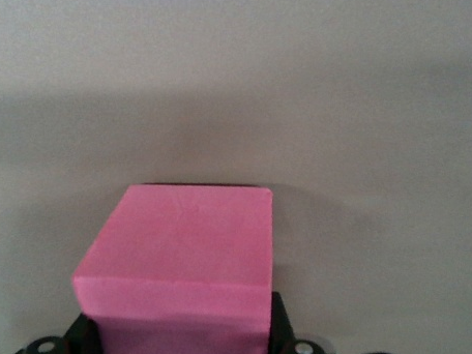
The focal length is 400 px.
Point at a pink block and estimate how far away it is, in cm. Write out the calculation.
Position in the image: (172, 281)
Opposite edges: (77, 296), (271, 302)
Span in the image = √((271 - 77)² + (302 - 296)²) = 194 px
Physical span ≈ 5.8 cm
Depth = focal length × physical span / span in the image = 400 × 5.8 / 194 = 12.0 cm
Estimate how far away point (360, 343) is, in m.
0.196
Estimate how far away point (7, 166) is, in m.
0.173
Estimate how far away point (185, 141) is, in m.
0.164
